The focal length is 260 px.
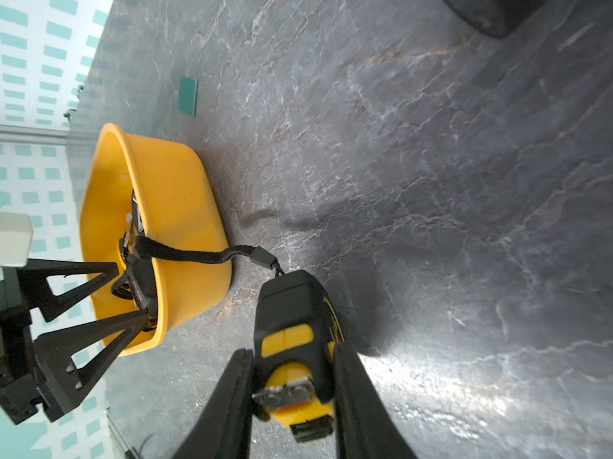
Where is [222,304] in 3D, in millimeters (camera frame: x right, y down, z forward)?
(-79, 65, 238)

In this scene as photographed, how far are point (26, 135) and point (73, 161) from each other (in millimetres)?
162

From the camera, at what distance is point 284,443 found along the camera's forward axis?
0.669 ft

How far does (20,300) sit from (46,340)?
60 millimetres

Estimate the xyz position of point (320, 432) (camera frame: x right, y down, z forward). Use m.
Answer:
(0.004, 0.061, 0.085)

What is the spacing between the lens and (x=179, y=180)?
0.641 feet

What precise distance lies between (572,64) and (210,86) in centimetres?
21.3

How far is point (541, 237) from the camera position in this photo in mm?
96

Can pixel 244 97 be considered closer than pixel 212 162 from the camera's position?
Yes

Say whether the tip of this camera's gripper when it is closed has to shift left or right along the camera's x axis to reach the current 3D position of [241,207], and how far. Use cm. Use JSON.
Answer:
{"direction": "left", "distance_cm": 4.7}

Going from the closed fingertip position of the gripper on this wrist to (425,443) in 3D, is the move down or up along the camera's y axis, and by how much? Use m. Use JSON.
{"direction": "down", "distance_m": 0.050}

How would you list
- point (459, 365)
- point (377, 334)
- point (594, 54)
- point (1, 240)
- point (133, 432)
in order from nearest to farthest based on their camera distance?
point (594, 54) → point (459, 365) → point (377, 334) → point (1, 240) → point (133, 432)

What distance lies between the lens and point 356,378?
78 millimetres

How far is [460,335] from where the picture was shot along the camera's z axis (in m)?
0.116

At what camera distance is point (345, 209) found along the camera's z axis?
143 millimetres

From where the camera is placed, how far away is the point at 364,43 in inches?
4.89

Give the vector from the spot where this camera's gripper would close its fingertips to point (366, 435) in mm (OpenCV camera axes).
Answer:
(19, -4, -35)

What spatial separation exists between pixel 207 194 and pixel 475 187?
18.5 cm

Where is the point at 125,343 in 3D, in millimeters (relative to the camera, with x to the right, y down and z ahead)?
(-174, 102, 239)

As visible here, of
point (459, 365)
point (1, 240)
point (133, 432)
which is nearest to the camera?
point (459, 365)

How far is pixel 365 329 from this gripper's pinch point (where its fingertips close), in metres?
0.061

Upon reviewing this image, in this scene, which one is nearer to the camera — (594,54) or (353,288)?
(594,54)

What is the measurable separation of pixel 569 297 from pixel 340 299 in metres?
0.093

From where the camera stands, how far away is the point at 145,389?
431mm

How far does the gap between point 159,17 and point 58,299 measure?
0.302m

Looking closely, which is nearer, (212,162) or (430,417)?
(430,417)

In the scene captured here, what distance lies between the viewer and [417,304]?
12.6 centimetres
